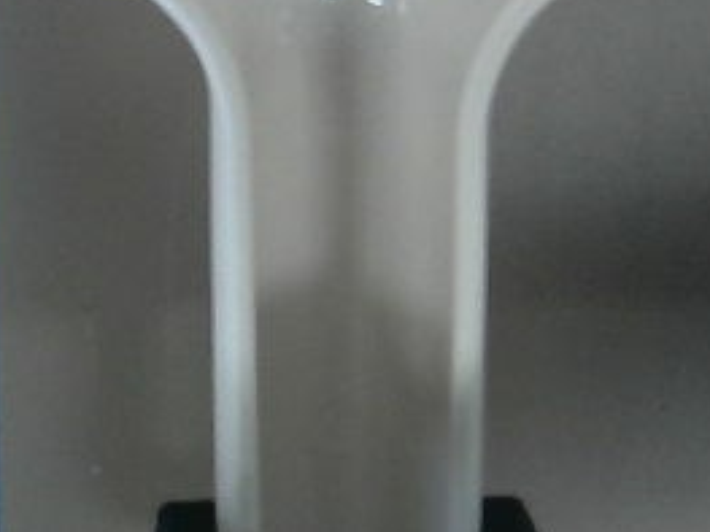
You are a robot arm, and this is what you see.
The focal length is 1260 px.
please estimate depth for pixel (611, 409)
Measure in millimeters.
The camera is 258 mm from pixel (611, 409).
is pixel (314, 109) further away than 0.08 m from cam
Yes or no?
yes
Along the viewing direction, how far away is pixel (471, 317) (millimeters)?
It's 143 mm away.
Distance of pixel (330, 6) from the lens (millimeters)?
I'd estimate 147 mm.
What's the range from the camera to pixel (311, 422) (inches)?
5.9 in.
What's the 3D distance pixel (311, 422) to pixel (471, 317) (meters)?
I'd say 0.023 m.
